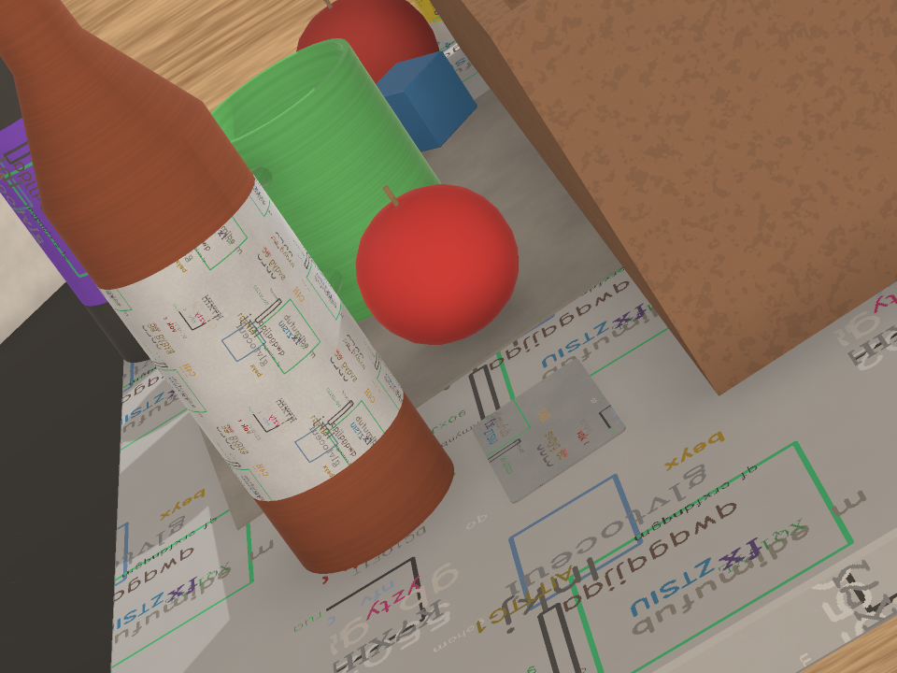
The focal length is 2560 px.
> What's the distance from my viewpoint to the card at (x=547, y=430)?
1041 mm
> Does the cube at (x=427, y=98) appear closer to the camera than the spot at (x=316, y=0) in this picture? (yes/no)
Yes
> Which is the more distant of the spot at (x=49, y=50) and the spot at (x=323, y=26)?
The spot at (x=323, y=26)
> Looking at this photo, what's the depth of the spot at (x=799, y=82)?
947 mm
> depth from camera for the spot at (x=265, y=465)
1021 mm
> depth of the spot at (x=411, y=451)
1036 mm
